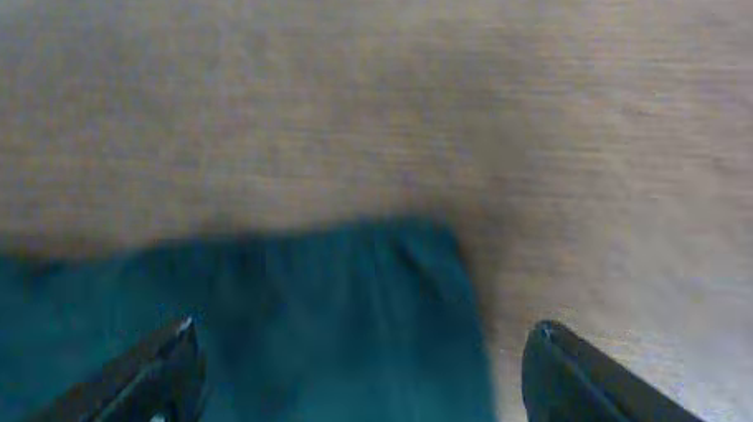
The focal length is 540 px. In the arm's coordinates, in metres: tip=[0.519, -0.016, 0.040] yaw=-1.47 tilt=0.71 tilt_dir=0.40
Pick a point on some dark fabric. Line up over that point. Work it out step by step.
Dark fabric: at (336, 310)
Going straight down, the gripper lands at: (403, 328)
Offset right in the picture ≈ -0.019 m
Offset up in the picture ≈ 0.004 m
Picture right, in the arm's axes = (cos(yaw), sin(yaw)) = (cos(-1.47), sin(-1.47)) = (0.101, -0.995)
Picture up, in the arm's axes = (-sin(yaw), cos(yaw)) = (0.995, 0.101)
Move = offset right × picture right + offset up × picture up = -0.019 × (0.101, -0.995) + 0.004 × (0.995, 0.101) = (0.002, 0.019) m
Goal = tip + move = (0.519, -0.016) + (0.002, 0.019) = (0.521, 0.003) m
Distance to move = √(0.002² + 0.019²) = 0.019 m
Lined up to begin with (within 0.02 m)? 0.019 < 0.02, so yes
